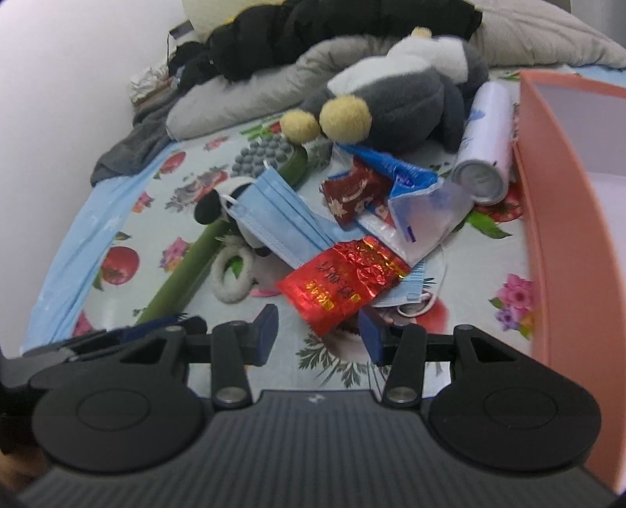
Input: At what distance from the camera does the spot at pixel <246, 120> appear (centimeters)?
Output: 53.9 cm from the camera.
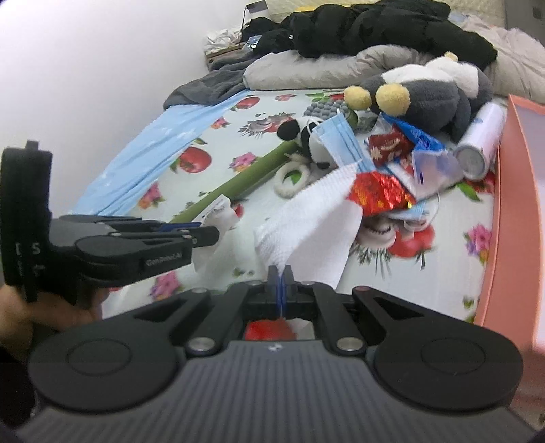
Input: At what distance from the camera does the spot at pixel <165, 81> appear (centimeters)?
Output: 139.5 cm from the camera.
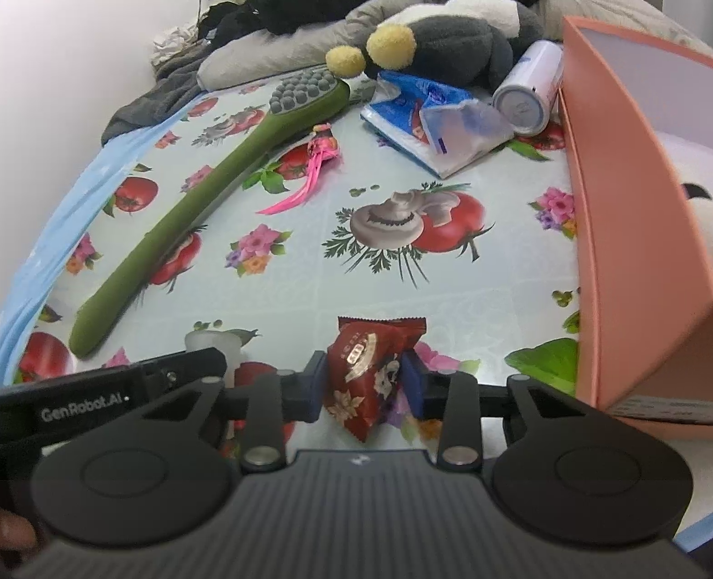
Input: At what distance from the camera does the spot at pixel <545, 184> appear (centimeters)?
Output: 24.0 cm from the camera.
